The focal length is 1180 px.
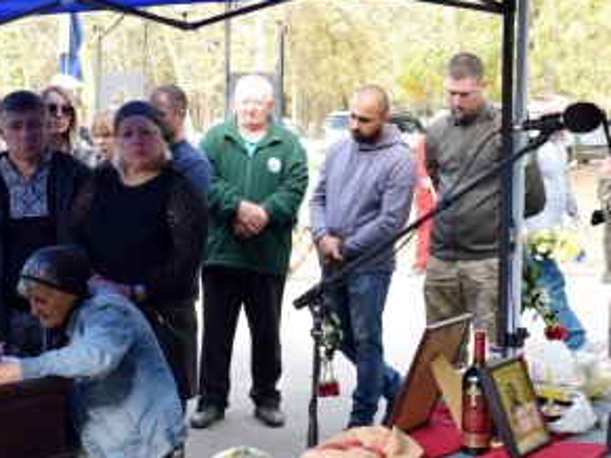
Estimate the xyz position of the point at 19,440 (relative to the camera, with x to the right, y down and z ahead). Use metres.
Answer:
(-0.85, 0.63, 3.53)

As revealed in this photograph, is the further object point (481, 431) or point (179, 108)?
point (179, 108)

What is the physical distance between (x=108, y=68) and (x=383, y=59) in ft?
29.8

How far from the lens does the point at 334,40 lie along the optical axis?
118 feet

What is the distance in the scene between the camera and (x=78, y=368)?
3.48m

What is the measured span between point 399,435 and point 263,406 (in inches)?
134

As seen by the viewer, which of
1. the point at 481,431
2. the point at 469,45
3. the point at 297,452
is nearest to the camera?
the point at 481,431

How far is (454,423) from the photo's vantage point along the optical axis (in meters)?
3.35

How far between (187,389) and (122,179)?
1.00 m

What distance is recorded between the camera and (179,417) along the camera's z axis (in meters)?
3.72

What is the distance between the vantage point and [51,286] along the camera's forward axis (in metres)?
3.60

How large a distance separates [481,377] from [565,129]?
0.71 metres

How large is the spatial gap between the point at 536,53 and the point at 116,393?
593 inches

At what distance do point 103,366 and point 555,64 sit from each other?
16104 mm

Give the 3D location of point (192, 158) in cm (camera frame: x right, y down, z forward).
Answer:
(-58, -36, 600)

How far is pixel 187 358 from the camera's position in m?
5.37

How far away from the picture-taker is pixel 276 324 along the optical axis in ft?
20.6

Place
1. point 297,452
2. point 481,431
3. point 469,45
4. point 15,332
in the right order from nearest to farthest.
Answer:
point 481,431 < point 15,332 < point 297,452 < point 469,45

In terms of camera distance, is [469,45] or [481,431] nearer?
[481,431]

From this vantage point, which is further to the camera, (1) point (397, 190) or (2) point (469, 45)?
(2) point (469, 45)

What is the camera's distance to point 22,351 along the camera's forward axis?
4496mm

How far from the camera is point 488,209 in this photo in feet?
18.6

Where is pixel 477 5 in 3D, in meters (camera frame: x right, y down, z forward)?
(0.72, -0.94, 4.92)
